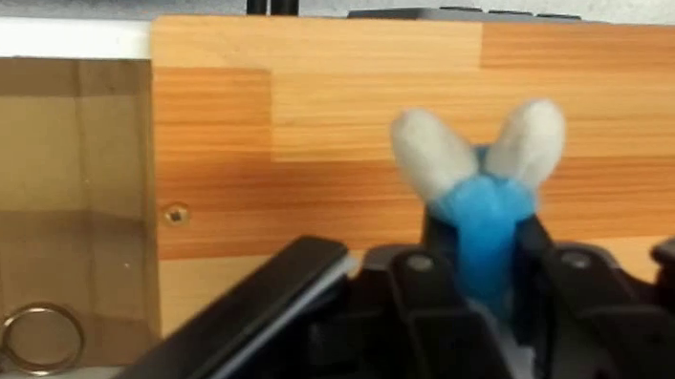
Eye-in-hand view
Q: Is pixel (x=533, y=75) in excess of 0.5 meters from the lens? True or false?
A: False
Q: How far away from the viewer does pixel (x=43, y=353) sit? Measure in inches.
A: About 13.2 inches
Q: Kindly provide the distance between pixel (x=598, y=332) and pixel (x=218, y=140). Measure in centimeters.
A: About 15.9 centimeters
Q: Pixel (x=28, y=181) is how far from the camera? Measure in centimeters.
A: About 30.4 centimeters
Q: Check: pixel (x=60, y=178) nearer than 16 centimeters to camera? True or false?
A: False
